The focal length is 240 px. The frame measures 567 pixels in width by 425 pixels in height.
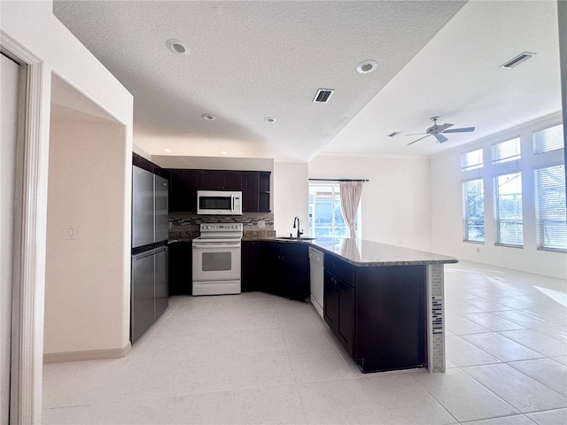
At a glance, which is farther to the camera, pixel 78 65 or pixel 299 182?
pixel 299 182

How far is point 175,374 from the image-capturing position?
1.83 m

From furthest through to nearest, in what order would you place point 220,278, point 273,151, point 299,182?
1. point 299,182
2. point 273,151
3. point 220,278

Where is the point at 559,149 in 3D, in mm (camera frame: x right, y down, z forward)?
(5049, -1159, 4430)

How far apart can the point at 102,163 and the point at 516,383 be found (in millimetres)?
3581

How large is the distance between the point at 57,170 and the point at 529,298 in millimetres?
5715

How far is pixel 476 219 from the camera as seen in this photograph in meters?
6.24

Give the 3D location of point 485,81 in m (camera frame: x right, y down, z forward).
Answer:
(2.68, -1.75, 3.22)

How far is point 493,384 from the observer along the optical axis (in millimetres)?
1707

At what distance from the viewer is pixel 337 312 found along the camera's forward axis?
7.23 ft

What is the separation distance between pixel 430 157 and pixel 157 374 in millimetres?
8299

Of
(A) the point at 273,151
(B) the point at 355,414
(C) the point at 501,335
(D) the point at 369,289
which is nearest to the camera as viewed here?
(B) the point at 355,414

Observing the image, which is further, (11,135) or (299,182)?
(299,182)

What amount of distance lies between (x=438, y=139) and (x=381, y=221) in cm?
300

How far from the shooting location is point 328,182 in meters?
6.96

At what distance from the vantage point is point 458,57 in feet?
8.90

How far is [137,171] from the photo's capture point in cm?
232

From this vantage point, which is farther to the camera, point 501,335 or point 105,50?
point 501,335

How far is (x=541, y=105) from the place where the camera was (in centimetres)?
411

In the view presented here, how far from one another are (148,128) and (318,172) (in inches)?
177

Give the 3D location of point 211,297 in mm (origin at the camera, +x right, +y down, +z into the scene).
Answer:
(-1106, 1296, 3709)

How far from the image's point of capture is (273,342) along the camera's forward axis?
231 centimetres

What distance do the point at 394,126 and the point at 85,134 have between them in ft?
16.2
